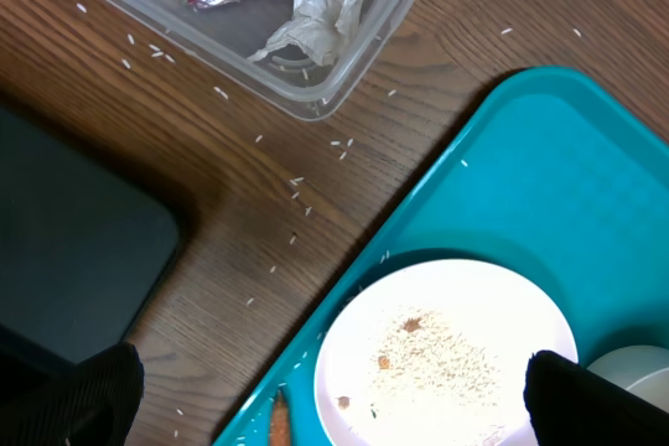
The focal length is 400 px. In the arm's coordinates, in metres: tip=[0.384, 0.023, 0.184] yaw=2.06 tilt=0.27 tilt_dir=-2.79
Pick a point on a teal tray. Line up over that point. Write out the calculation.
Teal tray: pixel (575, 203)
Going straight down, the gripper lands at: (324, 222)
Offset right in the image ≈ 0.174 m
Offset up in the image ≈ 0.015 m
Image right, in the arm's axes = (cos(yaw), sin(yaw)) = (cos(2.06), sin(2.06)) = (-0.470, 0.883)
Image up, in the arm's axes = (-sin(yaw), cos(yaw)) = (-0.883, -0.470)
Move = offset right × image right + offset up × image up = 0.174 × (-0.470, 0.883) + 0.015 × (-0.883, -0.470) = (-0.095, 0.147) m
Target = tip + move = (0.384, 0.023) + (-0.095, 0.147) = (0.289, 0.170) m
Length of the move = √((-0.095)² + 0.147²) = 0.175 m
Lined up before moving (within 0.02 m)? 0.175 ≥ 0.02, so no
